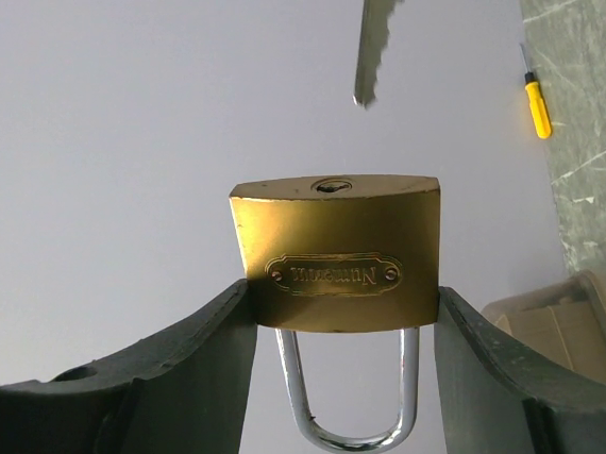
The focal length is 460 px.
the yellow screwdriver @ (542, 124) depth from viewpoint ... 651 mm
